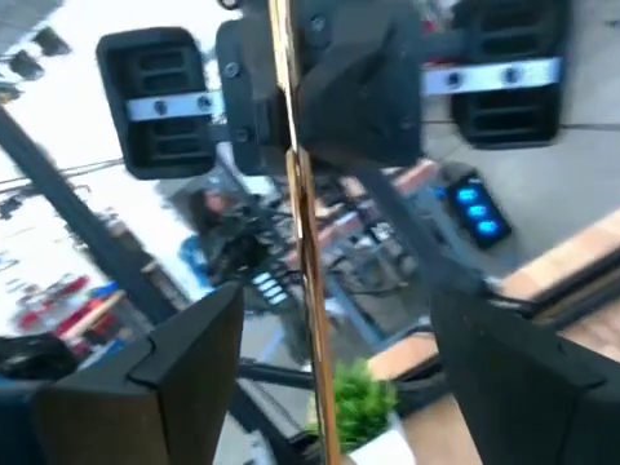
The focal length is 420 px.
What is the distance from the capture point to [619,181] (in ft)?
7.713

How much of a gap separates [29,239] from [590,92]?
530.2cm

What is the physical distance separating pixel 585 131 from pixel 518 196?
32.85 inches

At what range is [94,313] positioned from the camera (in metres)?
4.230

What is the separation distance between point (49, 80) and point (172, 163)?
160.27 inches

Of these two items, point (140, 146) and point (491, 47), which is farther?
point (140, 146)

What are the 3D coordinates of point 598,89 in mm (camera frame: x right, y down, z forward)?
(2512, -1244, 3661)

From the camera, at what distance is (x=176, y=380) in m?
0.063

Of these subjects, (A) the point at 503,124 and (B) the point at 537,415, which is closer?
(B) the point at 537,415

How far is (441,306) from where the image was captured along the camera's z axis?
10.3 centimetres

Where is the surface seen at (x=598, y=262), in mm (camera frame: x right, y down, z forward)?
(422, 44, 617)

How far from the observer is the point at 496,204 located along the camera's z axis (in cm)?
256.4

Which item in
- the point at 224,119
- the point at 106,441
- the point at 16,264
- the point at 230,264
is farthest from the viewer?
the point at 16,264

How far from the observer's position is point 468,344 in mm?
88

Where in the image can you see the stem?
(304,246)

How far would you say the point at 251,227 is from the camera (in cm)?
217.4

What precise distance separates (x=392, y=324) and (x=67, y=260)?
3.369 meters

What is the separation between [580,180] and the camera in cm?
262.4
